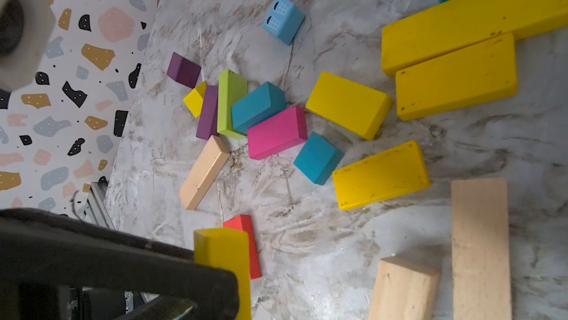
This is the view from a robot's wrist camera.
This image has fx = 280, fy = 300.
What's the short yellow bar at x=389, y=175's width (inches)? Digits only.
1.1
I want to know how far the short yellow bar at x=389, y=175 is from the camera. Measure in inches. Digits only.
7.1
